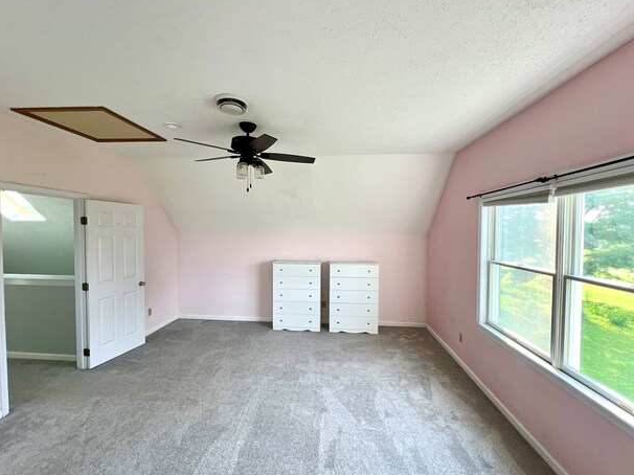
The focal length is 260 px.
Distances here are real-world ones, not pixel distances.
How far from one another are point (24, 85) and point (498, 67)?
302 cm

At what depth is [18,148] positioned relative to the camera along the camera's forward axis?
2249mm

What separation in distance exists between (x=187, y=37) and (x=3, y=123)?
2.12 meters

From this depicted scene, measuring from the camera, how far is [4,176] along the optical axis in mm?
2149

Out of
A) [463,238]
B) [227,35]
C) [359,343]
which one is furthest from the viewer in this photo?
[359,343]

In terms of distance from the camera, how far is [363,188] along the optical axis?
3730 mm

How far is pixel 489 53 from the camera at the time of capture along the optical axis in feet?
4.68

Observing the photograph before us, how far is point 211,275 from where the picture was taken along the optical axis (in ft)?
15.2

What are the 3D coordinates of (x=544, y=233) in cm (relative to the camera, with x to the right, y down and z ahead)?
(170, -3, 196)

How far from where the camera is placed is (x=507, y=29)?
4.10 feet

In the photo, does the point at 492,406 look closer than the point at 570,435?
No

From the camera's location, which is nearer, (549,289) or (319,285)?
(549,289)

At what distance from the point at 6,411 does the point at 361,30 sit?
380cm

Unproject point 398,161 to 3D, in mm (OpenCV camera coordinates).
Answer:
(1048, -976, 3394)

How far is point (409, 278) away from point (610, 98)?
10.9 ft

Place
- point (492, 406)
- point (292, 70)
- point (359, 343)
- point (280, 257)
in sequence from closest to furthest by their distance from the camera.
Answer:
point (292, 70) < point (492, 406) < point (359, 343) < point (280, 257)

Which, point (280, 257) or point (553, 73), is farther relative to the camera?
point (280, 257)

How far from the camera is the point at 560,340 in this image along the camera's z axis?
175cm

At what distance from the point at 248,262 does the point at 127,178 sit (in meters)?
2.12

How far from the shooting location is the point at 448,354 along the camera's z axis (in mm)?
3325

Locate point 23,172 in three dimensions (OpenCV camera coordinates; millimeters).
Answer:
(-2567, -570, 2285)

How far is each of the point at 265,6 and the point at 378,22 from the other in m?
0.51

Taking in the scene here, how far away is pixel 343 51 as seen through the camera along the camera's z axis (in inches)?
55.5
